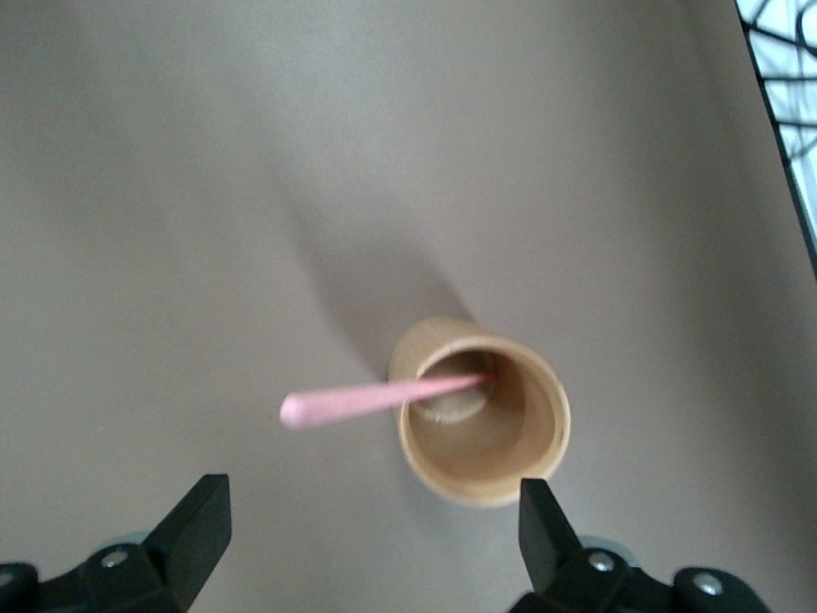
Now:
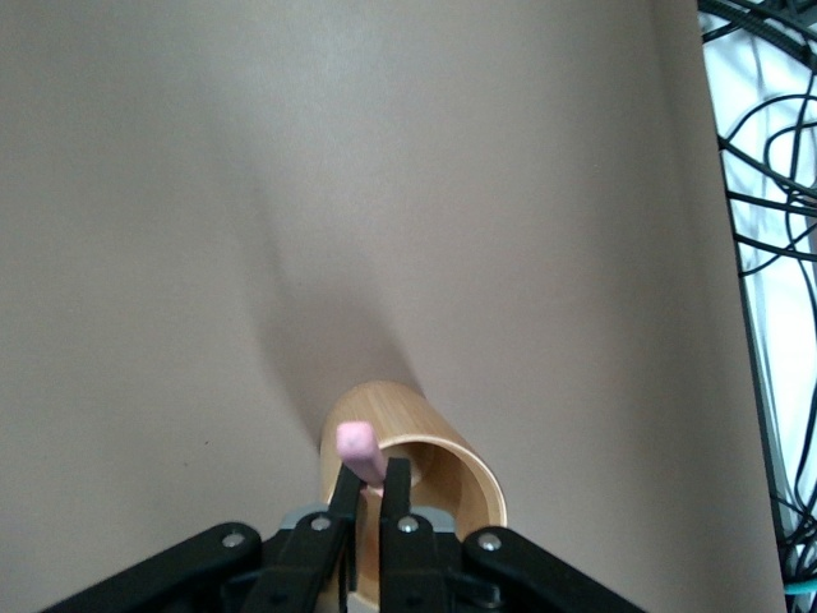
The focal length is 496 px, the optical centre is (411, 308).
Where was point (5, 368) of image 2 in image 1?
[110, 350]
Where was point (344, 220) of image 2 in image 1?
[376, 172]
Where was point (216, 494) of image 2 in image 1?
[302, 439]
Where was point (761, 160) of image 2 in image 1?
[794, 36]
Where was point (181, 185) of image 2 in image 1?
[227, 166]
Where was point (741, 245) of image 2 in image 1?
[782, 132]
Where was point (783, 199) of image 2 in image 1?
out of view
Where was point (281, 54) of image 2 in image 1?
[294, 27]
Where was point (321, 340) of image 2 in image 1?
[373, 287]
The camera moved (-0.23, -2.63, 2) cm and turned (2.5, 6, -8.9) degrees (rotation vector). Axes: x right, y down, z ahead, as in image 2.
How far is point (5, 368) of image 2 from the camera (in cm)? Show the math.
Same point in image 1: (110, 350)
Lens distortion: small
Corrected for the turn = (110, 350) rotated by (-2.5, -6, 8.9) degrees = (28, 321)
Shift in y = 321 − 368 = -47 px
Pixels from centre = 321 − 308 = 13 px
Depth = (focal length × move down − pixels from centre × move ahead) / shift = (496 × (-2.63) − 13 × 2) / (-47) = (-1304.48 − 26) / (-47) = -1330.48 / (-47) = 28.3 cm
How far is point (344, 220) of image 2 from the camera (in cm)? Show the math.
Same point in image 1: (376, 172)
Lens distortion: small
Corrected for the turn = (376, 172) rotated by (-2.5, -6, 8.9) degrees = (344, 186)
Shift in y = 186 − 220 = -34 px
Pixels from centre = 186 − 308 = -122 px
Depth = (focal length × move down − pixels from centre × move ahead) / shift = (496 × (-2.63) − (-122) × 2) / (-34) = (-1304.48 − (-244)) / (-34) = -1060.48 / (-34) = 31.2 cm
